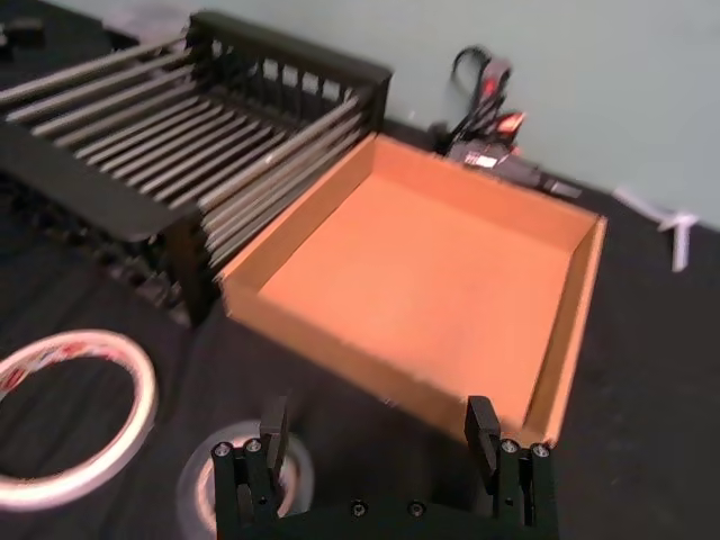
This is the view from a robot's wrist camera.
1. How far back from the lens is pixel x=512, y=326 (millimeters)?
304 millimeters
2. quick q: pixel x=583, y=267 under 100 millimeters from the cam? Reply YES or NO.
NO
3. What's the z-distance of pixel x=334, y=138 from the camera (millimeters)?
337 millimeters
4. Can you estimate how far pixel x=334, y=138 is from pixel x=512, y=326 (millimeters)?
190 millimeters
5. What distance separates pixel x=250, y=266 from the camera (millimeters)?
277 millimeters
